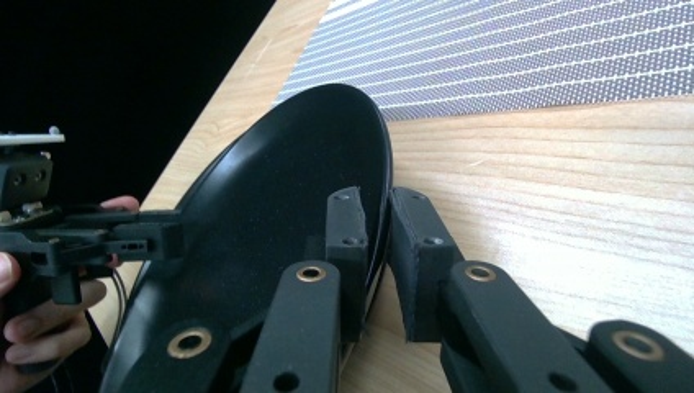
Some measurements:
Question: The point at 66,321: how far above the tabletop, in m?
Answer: Roughly 0.062 metres

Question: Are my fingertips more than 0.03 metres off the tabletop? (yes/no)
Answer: Yes

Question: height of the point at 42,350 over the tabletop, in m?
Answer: Roughly 0.067 metres

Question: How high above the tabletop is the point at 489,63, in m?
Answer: Roughly 0.000 metres

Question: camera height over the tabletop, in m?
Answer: Roughly 0.147 metres

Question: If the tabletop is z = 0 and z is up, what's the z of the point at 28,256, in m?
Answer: Roughly 0.108 metres

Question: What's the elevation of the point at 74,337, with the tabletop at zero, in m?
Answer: Roughly 0.053 metres

